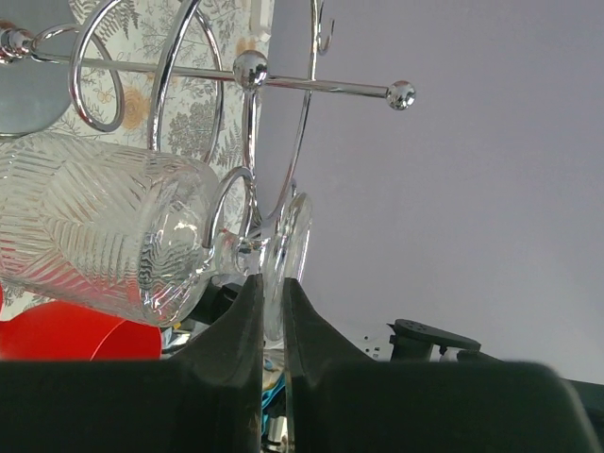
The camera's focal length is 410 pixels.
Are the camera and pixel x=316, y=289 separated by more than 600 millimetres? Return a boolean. True
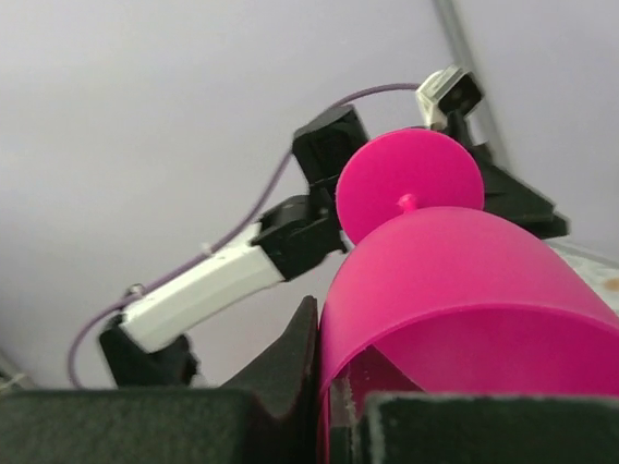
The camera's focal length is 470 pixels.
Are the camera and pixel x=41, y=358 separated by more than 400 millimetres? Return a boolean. True
